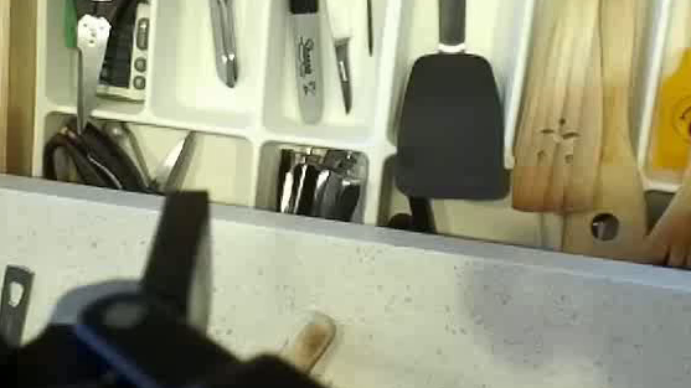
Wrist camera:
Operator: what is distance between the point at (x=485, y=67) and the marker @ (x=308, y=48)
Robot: I get 13.6 centimetres.
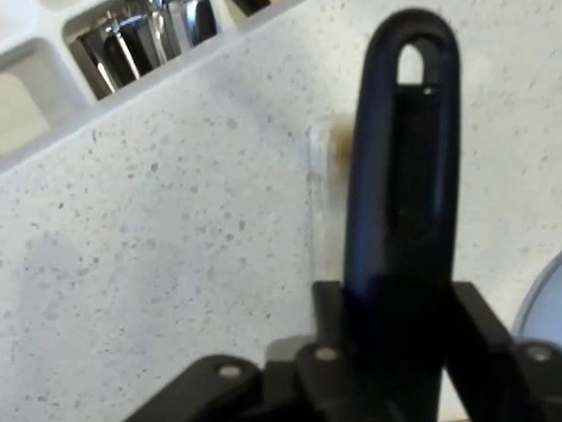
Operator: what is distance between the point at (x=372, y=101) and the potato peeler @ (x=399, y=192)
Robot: I get 2.3 centimetres.
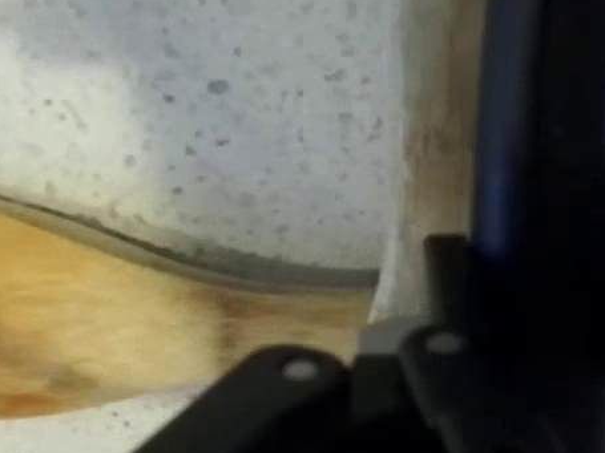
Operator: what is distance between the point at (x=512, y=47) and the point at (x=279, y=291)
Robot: I get 9.3 centimetres.
